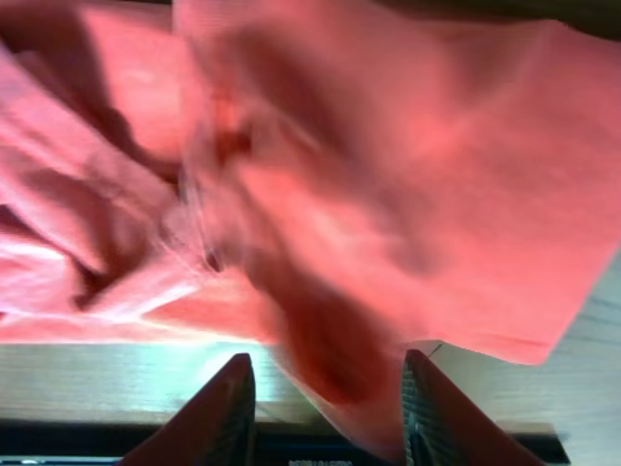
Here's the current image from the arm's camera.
Query: How far off is the spot at column 197, row 430 from whoever took this picture? [centimeters] Number only.
Result: 6.2
Query: Work out how far the spot at column 512, row 34 is from the camera's viewpoint. [centimeters] Number only.
Result: 13.0
Query: I'd like the distance from the camera to the spot at column 346, row 127. [centimeters] Number only.
Result: 14.9
Query: Tell me the distance from the camera to the spot at column 522, row 101. [centimeters] Number only.
Result: 13.6
Query: Tell me the distance from the viewpoint to the spot at column 298, row 194. [centimeters] Number only.
Result: 15.7
Query: Let me know the depth of the spot at column 444, row 137. [centimeters] Number only.
Result: 14.6
